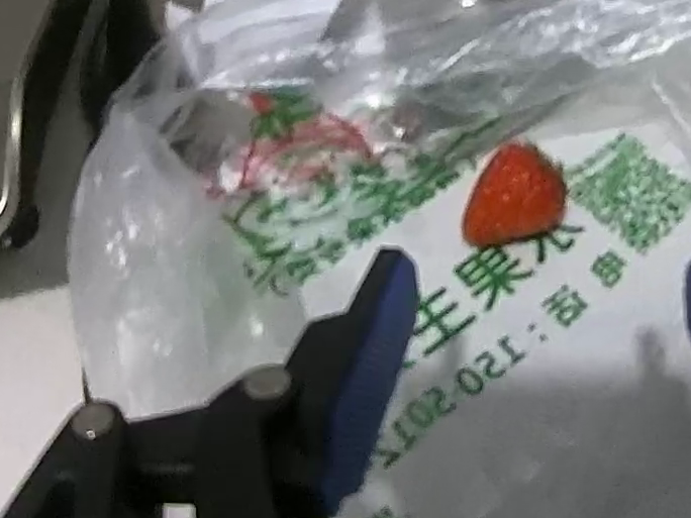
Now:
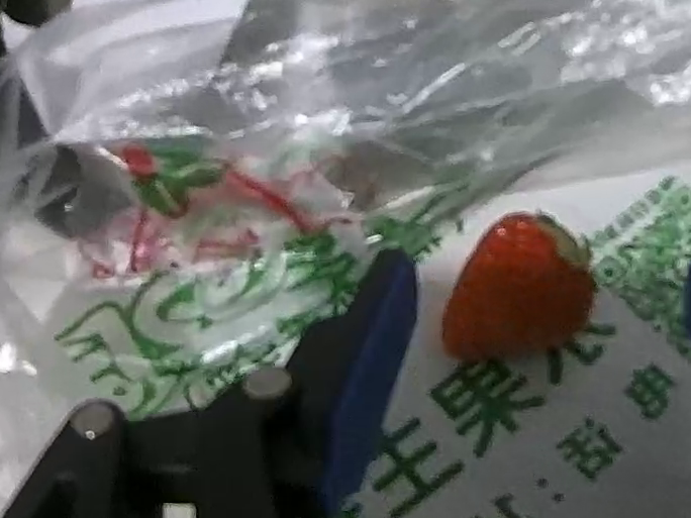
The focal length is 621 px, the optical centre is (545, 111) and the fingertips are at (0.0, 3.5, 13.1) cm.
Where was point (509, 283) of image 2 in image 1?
[506, 200]
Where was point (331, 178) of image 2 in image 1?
[390, 119]
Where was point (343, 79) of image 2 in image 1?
[401, 52]
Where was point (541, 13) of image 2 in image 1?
[530, 13]
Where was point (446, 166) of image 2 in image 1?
[465, 114]
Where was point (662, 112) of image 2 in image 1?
[619, 90]
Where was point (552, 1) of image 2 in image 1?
[537, 4]
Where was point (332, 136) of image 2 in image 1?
[391, 89]
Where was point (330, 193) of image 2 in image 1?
[389, 129]
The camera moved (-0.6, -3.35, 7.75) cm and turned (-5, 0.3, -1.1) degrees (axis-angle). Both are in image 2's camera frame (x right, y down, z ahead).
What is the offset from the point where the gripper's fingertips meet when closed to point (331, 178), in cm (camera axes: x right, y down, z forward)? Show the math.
Same point in image 1: (390, 119)
Lens distortion: small
Without the rotation = (390, 119) rotated by (5, -0.3, 1.1) degrees = (386, 62)
Shift in y = 62 − 178 = -116 px
Pixels from centre = 62 − 111 = -49 px
Depth = (focal length × move down − pixels from centre × move ahead) ÷ shift = (621 × (-3.35) − (-49) × 7.75) ÷ (-116) = (-2080.35 − (-379.75)) ÷ (-116) = -1700.6 ÷ (-116) = 14.7 cm
Right of the camera ≈ -5.3 cm
Down from the camera ≈ 1.7 cm
Offset = (right, down, depth) − fingertips = (-5.3, 1.7, 14.7) − (0.0, 3.5, 13.1) = (-5.3, -1.8, 1.6) cm
Would closing now pinch that exact spot? no
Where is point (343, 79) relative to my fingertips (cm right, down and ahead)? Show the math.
Same point in image 1: (401, 52)
Lens distortion: small
Without the rotation = (401, 52) rotated by (5, -0.3, 1.1) degrees = (397, -6)
Shift in y = -6 − 79 = -85 px
Pixels from centre = -6 − 111 = -117 px
Depth = (focal length × move down − pixels from centre × move ahead) ÷ shift = (621 × (-3.35) − (-117) × 7.75) ÷ (-85) = (-2080.35 − (-906.75)) ÷ (-85) = -1173.6 ÷ (-85) = 13.8 cm
Right of the camera = (x − centre x) × depth ÷ focal length = (343 − 545) × 13.8 ÷ 621 = -4.5 cm
Down from the camera = (y − centre y) × depth ÷ focal length = (79 − 111) × 13.8 ÷ 621 = -0.7 cm
Offset = (right, down, depth) − fingertips = (-4.5, -0.7, 13.8) − (0.0, 3.5, 13.1) = (-4.5, -4.2, 0.7) cm
Would closing now pinch that exact spot? no
